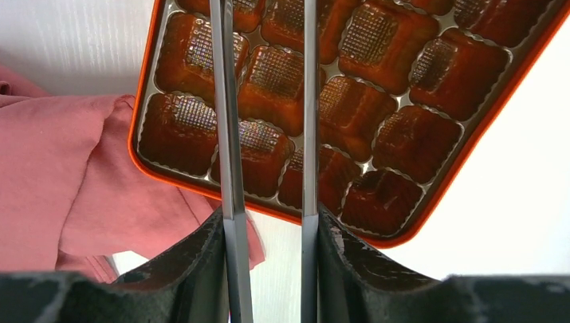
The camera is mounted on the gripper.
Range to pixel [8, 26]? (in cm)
21.0 cm
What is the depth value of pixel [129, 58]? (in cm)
22.2 cm
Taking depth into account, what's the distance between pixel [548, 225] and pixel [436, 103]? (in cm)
19.0 cm
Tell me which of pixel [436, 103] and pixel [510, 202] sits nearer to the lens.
pixel [436, 103]
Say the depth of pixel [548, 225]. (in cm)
29.0 cm
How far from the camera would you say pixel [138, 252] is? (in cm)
24.6 cm
